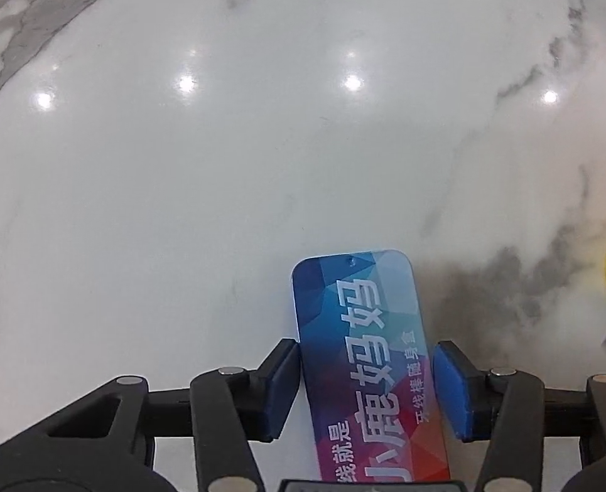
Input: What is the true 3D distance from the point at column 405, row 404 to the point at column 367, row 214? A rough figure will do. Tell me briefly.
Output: Close to 0.09 m.
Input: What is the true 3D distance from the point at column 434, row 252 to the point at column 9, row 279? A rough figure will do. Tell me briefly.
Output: Close to 0.19 m.
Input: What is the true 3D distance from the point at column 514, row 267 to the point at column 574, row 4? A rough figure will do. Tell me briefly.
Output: Close to 0.21 m.
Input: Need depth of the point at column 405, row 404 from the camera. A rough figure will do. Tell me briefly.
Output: Maybe 0.13 m.
